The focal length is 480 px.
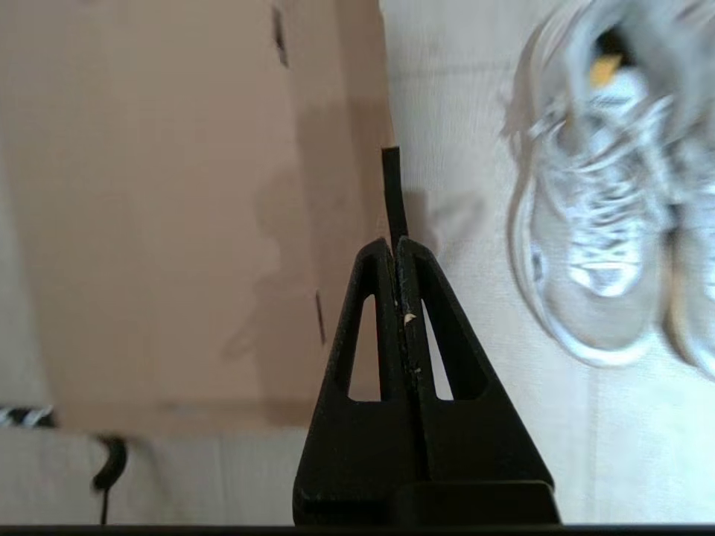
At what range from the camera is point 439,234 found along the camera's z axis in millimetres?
479

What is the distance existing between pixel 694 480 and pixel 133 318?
53.6 centimetres

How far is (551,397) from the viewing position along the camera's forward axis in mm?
467

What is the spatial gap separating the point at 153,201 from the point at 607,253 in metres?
0.379

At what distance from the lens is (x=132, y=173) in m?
0.413

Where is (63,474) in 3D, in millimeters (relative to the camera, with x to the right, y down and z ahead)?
(-419, 294, 673)

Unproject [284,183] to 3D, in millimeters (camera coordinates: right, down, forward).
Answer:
(-58, -67, 382)

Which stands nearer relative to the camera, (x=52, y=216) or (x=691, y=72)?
(x=691, y=72)

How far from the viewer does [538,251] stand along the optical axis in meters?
0.412

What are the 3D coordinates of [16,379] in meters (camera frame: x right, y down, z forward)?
(-0.488, 0.159, 0.675)

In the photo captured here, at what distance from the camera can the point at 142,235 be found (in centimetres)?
42.0

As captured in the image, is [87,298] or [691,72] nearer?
[691,72]

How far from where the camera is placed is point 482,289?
1.553ft

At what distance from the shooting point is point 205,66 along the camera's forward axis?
1.245 feet

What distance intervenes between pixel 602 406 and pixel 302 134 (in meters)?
0.371

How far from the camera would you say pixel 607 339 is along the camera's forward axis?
395 millimetres

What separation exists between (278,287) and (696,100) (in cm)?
32.4

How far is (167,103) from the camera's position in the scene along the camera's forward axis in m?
0.392

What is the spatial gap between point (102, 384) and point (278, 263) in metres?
0.224

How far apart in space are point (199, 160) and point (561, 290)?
1.055 ft
